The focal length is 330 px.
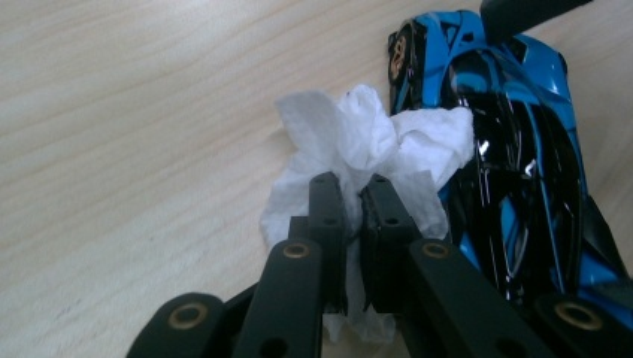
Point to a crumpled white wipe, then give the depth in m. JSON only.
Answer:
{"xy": [359, 148], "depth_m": 0.092}

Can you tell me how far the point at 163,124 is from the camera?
4.69 inches

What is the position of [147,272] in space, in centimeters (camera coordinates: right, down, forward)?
(-5.3, 2.9, 10.0)

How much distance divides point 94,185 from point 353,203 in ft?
0.281

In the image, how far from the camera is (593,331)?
0.049 meters

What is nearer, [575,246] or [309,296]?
[309,296]

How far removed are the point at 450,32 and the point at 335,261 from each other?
0.112 meters

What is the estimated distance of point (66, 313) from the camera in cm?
9.3

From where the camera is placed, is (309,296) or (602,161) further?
(602,161)

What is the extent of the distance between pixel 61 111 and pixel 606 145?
0.229 meters

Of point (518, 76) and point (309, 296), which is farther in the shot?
point (518, 76)

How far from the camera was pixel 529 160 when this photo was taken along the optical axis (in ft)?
0.314

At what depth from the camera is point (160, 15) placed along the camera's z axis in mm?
137

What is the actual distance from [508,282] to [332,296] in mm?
51

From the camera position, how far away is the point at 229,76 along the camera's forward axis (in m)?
0.131

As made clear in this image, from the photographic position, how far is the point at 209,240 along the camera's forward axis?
0.349 feet

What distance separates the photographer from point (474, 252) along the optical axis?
91 mm

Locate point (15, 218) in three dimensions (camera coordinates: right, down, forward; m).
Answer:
(-0.094, 0.012, 0.100)
